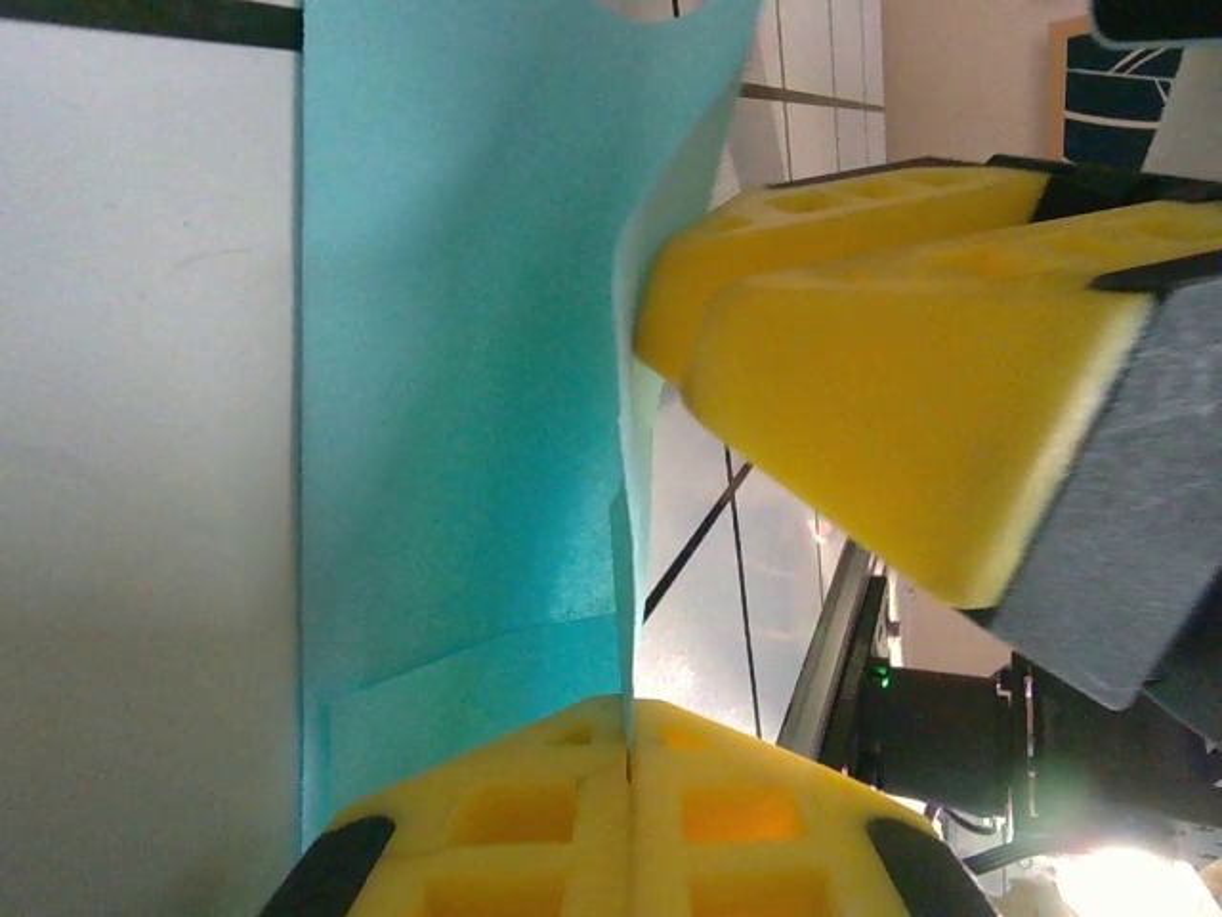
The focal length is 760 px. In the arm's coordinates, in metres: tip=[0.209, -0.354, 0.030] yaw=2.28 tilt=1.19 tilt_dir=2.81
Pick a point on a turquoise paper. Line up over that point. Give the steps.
Turquoise paper: pixel (506, 153)
Spot straight below the gripper: (502, 719)
Offset right in the picture ≈ -0.002 m
Offset up in the picture ≈ 0.076 m
Picture right, in the arm's axes = (cos(yaw), sin(yaw)) = (cos(2.28), sin(2.28)) = (-0.651, 0.759)
Picture up, in the arm's axes = (-sin(yaw), cos(yaw)) = (-0.759, -0.651)
Move = offset right × picture right + offset up × picture up = -0.002 × (-0.651, 0.759) + 0.076 × (-0.759, -0.651) = (-0.056, -0.051) m
Target = tip + move = (0.209, -0.354) + (-0.056, -0.051) = (0.153, -0.405) m
Distance to move = √((-0.056)² + (-0.051)²) = 0.076 m
Lined up before the move (within 0.02 m)? 0.076 ≥ 0.02, so no
